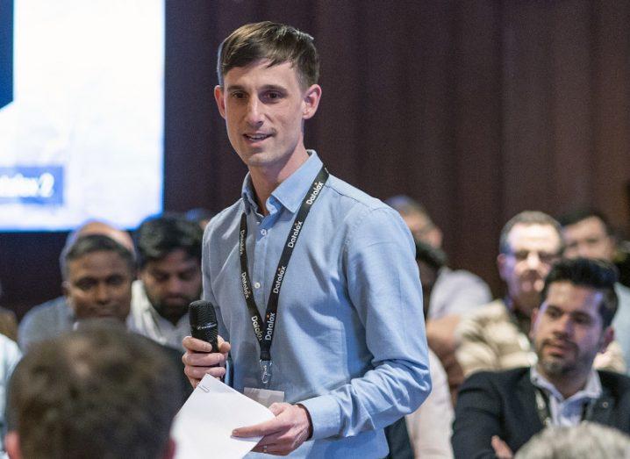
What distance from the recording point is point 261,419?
322 centimetres

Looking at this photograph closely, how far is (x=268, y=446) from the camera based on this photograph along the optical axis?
129 inches

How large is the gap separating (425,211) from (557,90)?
3.73 ft

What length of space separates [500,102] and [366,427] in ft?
27.3

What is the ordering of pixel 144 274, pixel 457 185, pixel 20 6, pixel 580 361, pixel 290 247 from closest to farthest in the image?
pixel 290 247, pixel 580 361, pixel 144 274, pixel 20 6, pixel 457 185

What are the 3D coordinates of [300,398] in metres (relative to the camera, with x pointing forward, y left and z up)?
(3.52, 0.03, -0.31)

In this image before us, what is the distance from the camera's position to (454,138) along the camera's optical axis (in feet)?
38.3

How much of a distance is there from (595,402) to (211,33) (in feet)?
16.8

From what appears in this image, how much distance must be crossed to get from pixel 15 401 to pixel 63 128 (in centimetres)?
821

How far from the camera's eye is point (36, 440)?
5.97ft

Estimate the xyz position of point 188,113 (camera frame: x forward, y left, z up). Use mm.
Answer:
(10742, 705, 644)

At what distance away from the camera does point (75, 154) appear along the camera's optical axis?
10031mm

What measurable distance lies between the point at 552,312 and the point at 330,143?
5115mm

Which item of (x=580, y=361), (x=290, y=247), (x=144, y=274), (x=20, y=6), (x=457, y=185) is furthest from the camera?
(x=457, y=185)

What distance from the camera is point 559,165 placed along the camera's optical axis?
38.9 feet

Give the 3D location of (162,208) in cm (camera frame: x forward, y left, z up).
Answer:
(1054, 83, 11)

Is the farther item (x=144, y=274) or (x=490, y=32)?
(x=490, y=32)

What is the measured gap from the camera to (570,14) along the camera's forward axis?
11680mm

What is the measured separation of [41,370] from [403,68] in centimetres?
971

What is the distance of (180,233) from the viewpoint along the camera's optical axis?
7742mm

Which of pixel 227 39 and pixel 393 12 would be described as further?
pixel 393 12

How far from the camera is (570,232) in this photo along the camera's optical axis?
33.2 feet

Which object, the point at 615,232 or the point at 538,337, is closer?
the point at 538,337
